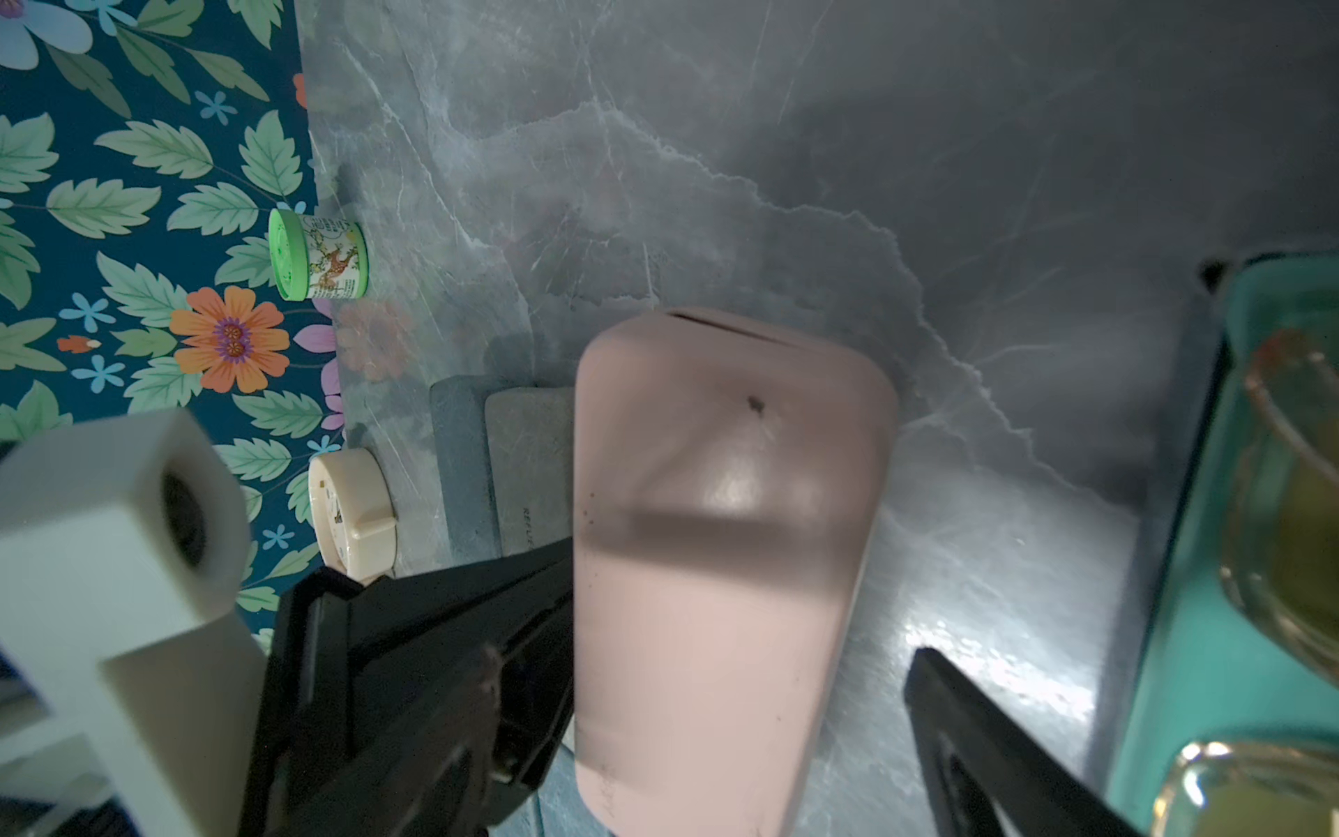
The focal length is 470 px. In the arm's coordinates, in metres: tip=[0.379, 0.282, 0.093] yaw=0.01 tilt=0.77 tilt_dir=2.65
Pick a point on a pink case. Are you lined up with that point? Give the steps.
Pink case: at (736, 420)
Where the gripper would land, going straight down: (702, 663)
Offset right in the image ≈ 0.011 m
Offset up in the image ≈ 0.051 m
Image right, in the arm's axes = (cos(yaw), sin(yaw)) = (cos(0.01), sin(0.01)) = (1.000, 0.010)
Image up, in the arm's axes = (-sin(yaw), cos(yaw)) = (-0.010, 1.000)
Move = offset right · image right + offset up · image up = 0.011 · (1.000, 0.010) + 0.051 · (-0.010, 1.000) = (0.010, 0.051) m
New position = tip + move = (0.379, 0.282) + (0.010, 0.051) = (0.389, 0.333) m
Distance to move = √(0.010² + 0.051²) = 0.052 m
Lined up (within 0.02 m)? 0.052 ≥ 0.02, so no
